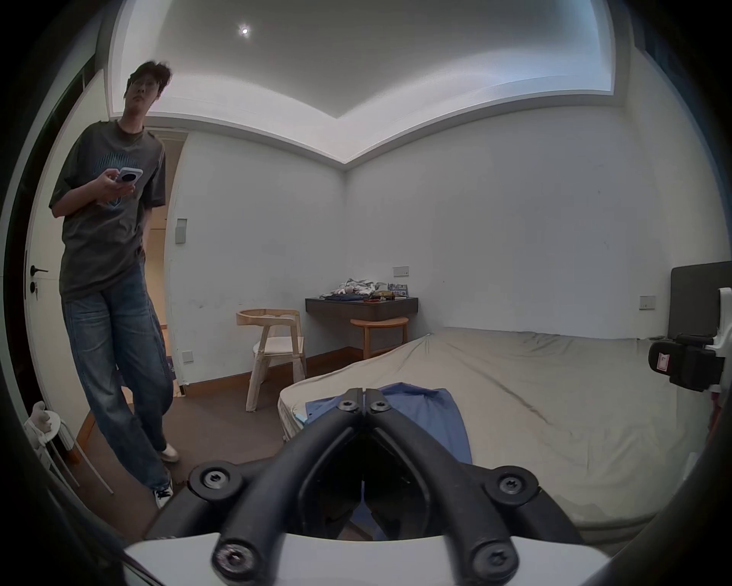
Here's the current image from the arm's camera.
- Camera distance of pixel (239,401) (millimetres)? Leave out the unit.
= 1321
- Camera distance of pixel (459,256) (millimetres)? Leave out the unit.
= 1648
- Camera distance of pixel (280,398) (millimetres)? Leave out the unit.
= 664
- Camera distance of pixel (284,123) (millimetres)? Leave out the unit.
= 1731
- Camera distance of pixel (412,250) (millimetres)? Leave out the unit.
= 1935
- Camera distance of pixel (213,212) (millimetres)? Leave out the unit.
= 1426
